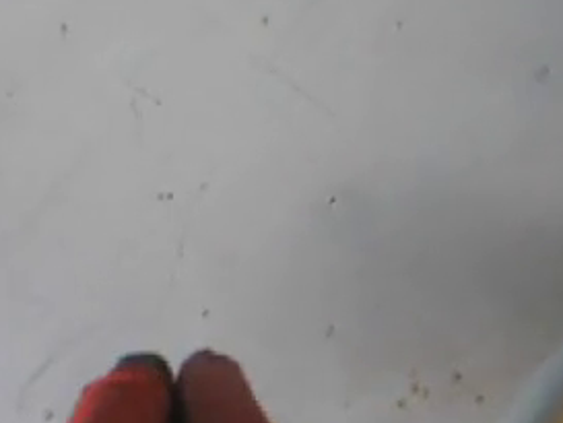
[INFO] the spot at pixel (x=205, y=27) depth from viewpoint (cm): 22
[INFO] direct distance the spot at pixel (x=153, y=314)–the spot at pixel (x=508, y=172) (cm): 8
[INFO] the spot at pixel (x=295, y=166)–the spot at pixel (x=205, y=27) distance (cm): 4
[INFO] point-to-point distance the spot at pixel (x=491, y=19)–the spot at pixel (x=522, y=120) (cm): 2
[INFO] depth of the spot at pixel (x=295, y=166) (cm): 21
